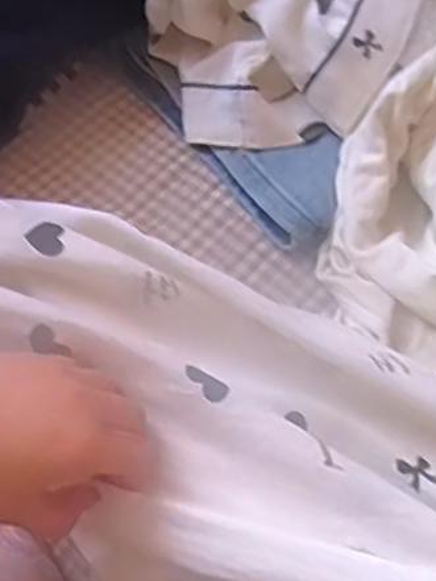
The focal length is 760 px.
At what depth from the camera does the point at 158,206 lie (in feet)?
1.546

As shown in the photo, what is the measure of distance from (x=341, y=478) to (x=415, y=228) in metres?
0.171

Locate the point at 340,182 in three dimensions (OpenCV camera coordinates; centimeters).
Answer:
(7.3, -6.5, 45.0)

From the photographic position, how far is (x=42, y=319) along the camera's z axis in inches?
15.46

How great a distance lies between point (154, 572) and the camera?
1.259ft

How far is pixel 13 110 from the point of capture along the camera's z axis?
494mm

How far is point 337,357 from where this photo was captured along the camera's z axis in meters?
0.380

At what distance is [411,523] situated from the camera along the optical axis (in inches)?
13.90

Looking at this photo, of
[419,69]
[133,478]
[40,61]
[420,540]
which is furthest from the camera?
[40,61]

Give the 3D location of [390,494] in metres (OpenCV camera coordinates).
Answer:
(0.079, 0.093, 0.358)

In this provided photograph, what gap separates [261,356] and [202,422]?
1.89 inches

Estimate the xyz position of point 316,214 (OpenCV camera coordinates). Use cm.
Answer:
(5.8, -4.5, 44.2)

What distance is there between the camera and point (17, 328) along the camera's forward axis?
393 mm

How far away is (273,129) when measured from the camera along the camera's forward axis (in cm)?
46.4

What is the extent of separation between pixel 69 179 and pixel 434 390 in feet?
0.845

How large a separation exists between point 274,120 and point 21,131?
0.167 metres

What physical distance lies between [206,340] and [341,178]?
0.424 feet

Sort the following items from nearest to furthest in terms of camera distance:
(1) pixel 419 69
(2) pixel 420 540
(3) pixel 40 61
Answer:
(2) pixel 420 540, (1) pixel 419 69, (3) pixel 40 61

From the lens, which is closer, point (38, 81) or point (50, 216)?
point (50, 216)

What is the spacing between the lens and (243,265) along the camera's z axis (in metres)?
0.453

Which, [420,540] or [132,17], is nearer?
[420,540]

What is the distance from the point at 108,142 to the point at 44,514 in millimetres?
246

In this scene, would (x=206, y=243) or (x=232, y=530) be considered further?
(x=206, y=243)
